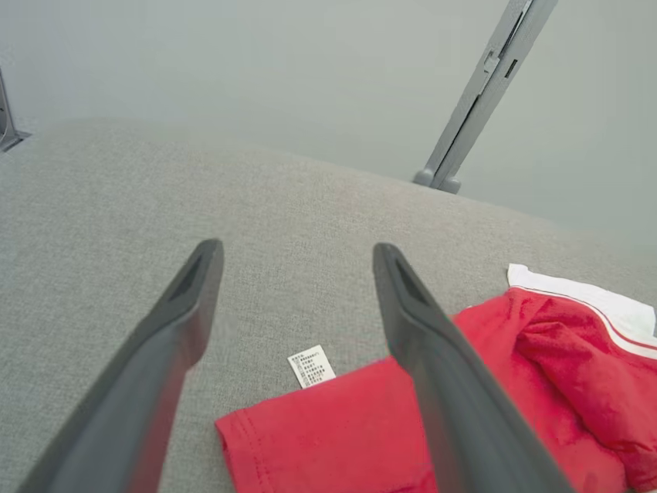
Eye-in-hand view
dist point <18, 121> to point <563, 385>? I need it in inches. Number only. -> 42.2
Of point <391, 373> and point <604, 307>, which sits deeper in the scene? -> point <604, 307>
How much distance separates the camera from point <113, 43>? I need it in inches. Number only. -> 26.7
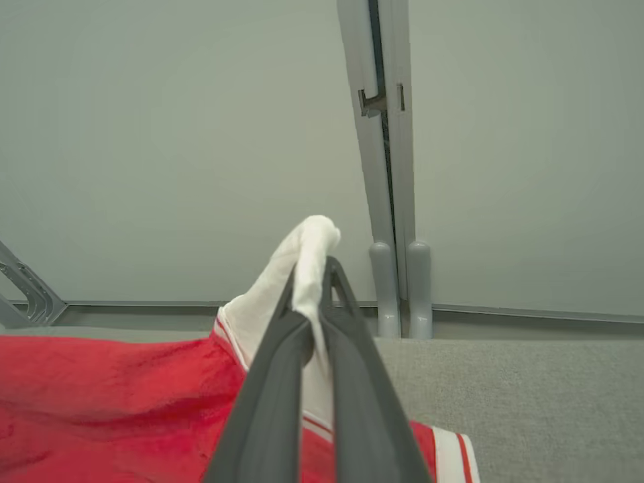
dist point <594, 380> to point <483, 169>? I need it in inches. Number only. -> 12.6
Of point <455, 407> and point <555, 280>, which sits deeper in the scene? -> point <555, 280>
How much distance separates the camera from point <594, 380>? I need it in inches. Number only. -> 9.7
